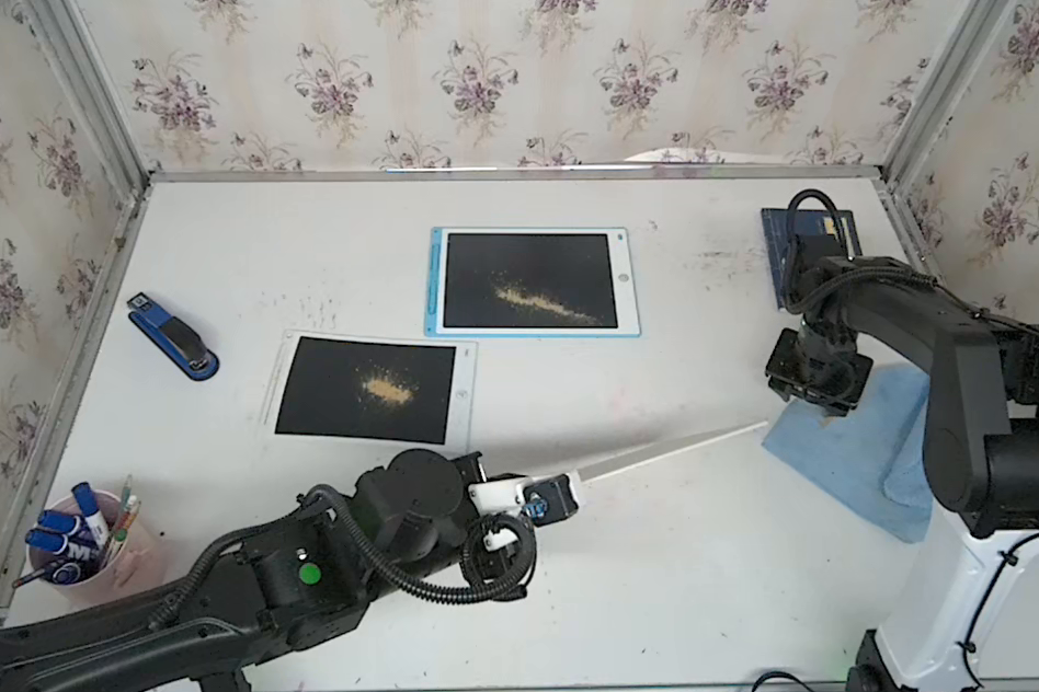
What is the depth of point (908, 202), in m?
1.28
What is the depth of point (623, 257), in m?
1.13
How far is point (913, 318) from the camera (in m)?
0.62
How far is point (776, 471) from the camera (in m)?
0.94
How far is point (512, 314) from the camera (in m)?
1.07
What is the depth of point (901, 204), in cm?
127.9
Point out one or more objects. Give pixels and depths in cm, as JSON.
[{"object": "blue framed drawing tablet", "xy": [537, 281], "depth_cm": 110.6}]
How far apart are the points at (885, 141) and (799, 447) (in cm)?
56.4
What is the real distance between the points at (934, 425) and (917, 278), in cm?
15.3
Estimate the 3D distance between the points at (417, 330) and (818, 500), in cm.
52.5
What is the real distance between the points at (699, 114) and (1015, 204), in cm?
43.3
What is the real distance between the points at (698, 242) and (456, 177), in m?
0.39
